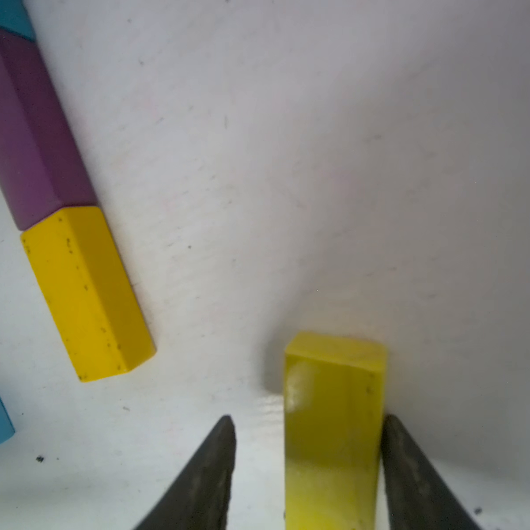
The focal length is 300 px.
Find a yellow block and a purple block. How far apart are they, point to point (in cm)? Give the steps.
Yellow block: pixel (71, 251), depth ~ 10.4 cm
Purple block: pixel (1, 70), depth ~ 9.8 cm
Offset across the image ~ 5.8 cm
Depth offset = 10.4 - 9.8 = 0.6 cm
Straight-line distance = sqrt(offset across the image**2 + depth offset**2) = sqrt(5.8**2 + 0.6**2) = 5.8 cm
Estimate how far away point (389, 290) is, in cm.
8.6
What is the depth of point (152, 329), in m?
0.118
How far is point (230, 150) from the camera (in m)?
0.091
